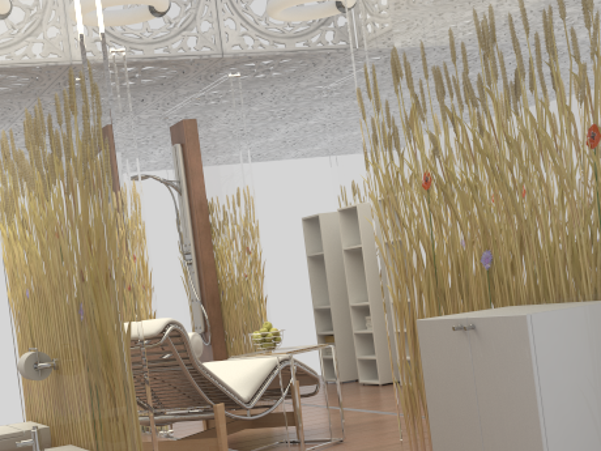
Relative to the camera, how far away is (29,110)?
4493 millimetres

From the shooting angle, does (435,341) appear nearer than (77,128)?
Yes

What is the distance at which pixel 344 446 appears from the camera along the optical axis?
6.17 metres

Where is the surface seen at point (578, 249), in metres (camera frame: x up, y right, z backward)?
(-0.07, 0.83, -3.55)

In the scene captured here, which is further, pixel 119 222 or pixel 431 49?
pixel 431 49

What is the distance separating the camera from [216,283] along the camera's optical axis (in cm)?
981

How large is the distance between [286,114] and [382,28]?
8605mm

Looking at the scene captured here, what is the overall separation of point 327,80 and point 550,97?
25.2 ft

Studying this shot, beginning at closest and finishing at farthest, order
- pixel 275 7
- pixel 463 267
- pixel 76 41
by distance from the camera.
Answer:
1. pixel 76 41
2. pixel 463 267
3. pixel 275 7

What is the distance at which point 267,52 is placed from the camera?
9.61 m

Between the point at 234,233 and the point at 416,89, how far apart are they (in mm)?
5202

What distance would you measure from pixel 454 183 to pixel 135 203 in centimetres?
392

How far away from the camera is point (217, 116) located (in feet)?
31.1

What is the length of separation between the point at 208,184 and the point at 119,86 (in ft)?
6.90

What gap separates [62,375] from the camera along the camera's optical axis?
4456mm

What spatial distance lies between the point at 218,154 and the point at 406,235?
17.2ft

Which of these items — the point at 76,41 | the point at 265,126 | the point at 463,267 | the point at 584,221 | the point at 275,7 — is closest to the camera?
the point at 584,221

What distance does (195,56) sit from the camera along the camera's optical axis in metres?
9.35

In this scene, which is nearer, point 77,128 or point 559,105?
point 559,105

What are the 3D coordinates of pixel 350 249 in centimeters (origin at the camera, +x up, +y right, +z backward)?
(-20, 41, -955)

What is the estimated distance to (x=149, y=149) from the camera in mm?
14387

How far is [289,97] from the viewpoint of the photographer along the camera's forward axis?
11.9 metres

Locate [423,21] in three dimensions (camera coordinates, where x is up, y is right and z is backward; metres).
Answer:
(0.72, 0.44, -4.21)
